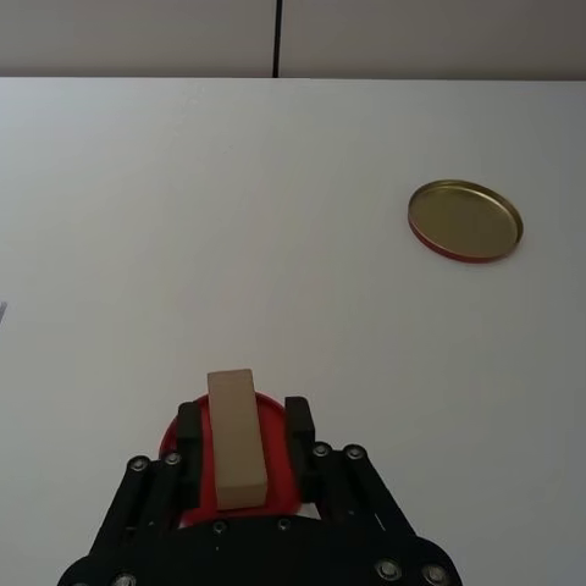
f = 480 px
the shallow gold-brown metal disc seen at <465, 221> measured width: 0.06 m
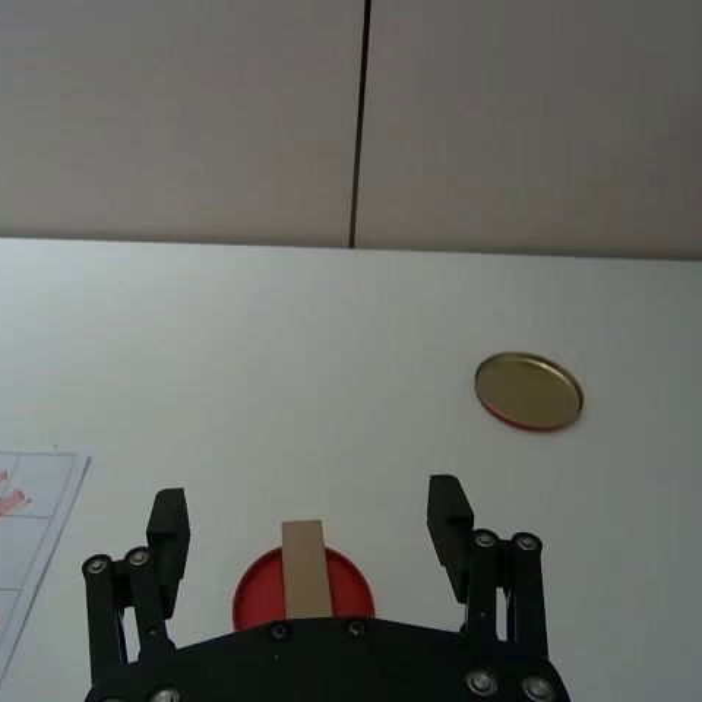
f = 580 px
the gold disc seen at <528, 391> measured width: 0.06 m
